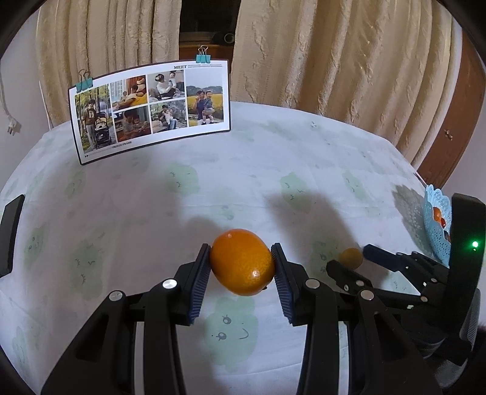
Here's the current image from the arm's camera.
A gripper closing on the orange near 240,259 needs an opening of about three centimetres.
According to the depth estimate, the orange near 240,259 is ten centimetres from the camera.
